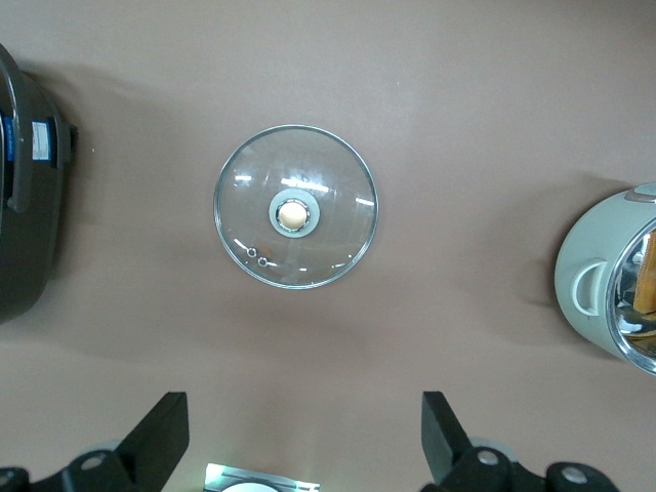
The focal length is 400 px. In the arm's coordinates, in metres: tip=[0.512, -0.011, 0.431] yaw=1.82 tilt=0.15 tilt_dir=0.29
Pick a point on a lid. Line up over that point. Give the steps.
Lid: pixel (297, 202)
Spot straight below the gripper: (322, 223)
Error right in the image ≈ -0.031 m
Error up in the image ≈ 0.037 m
Image right, in the arm's axes = (cos(yaw), sin(yaw)) = (cos(1.82), sin(1.82)) = (-0.247, 0.969)
Image up, in the arm's axes = (-sin(yaw), cos(yaw)) = (-0.969, -0.247)
Move = error right * image right + error up * image up = -0.031 * (-0.247, 0.969) + 0.037 * (-0.969, -0.247) = (-0.028, -0.039) m
Target = tip + move = (0.512, -0.011) + (-0.028, -0.039) = (0.484, -0.050) m
Length of the move = sqrt((-0.028)^2 + (-0.039)^2) = 0.048 m
Lined up already (within 0.02 m)? 0.048 >= 0.02, so no
